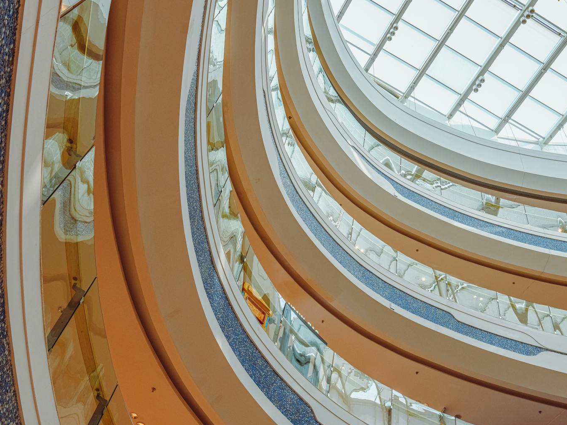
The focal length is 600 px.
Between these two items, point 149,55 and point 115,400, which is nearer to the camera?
point 115,400

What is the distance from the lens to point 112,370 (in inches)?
136

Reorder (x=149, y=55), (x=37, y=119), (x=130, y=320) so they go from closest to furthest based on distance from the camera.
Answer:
(x=37, y=119) → (x=149, y=55) → (x=130, y=320)

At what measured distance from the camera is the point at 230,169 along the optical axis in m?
7.58

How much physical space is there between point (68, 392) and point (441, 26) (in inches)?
539

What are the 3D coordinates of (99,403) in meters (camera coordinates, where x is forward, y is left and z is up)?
(3.15, 0.94, -0.98)

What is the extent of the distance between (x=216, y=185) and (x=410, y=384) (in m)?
5.65

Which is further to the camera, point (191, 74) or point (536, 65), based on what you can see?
point (536, 65)

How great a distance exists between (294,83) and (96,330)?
23.0ft

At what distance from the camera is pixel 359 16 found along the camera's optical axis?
1460cm

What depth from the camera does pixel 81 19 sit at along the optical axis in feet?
9.76

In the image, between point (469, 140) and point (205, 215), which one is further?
point (469, 140)

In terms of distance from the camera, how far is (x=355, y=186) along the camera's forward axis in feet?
36.5

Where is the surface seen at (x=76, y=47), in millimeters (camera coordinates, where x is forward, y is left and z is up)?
(2926, 969, 775)

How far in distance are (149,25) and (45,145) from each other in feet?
5.45

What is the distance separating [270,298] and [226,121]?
2297 millimetres

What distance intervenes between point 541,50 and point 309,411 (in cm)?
1123

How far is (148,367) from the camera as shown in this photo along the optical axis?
5230 millimetres

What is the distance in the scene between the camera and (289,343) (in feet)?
25.0

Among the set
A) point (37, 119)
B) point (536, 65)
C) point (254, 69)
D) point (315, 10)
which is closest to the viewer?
point (37, 119)

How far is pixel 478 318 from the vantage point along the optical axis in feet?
34.2

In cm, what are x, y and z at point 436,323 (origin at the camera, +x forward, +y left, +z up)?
(994, -255, -186)

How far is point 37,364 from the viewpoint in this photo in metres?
2.52
